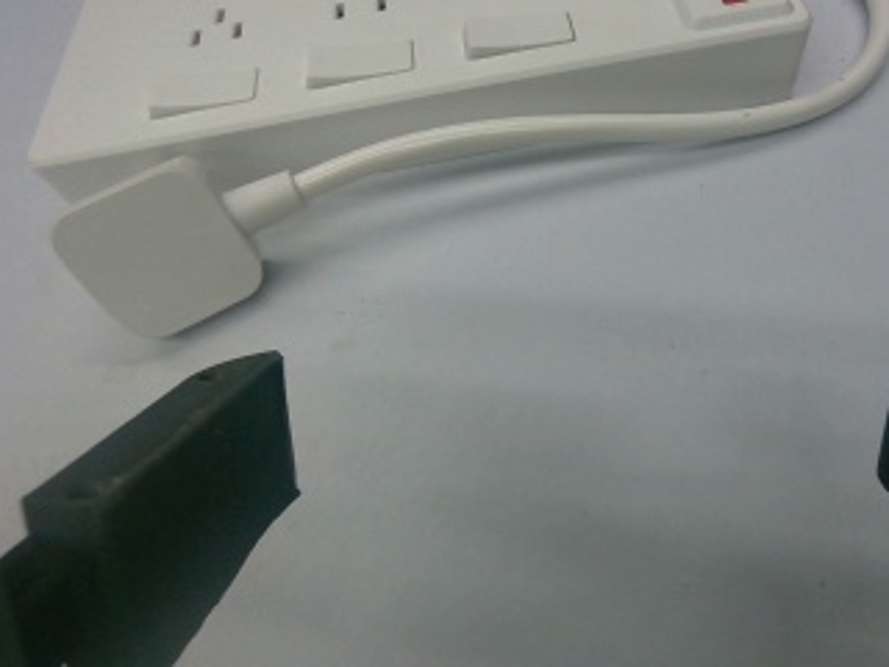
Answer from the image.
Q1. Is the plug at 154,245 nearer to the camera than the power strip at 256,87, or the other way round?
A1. the plug

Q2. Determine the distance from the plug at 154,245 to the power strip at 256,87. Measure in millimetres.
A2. 55 millimetres

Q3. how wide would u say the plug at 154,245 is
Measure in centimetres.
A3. 3.7 centimetres

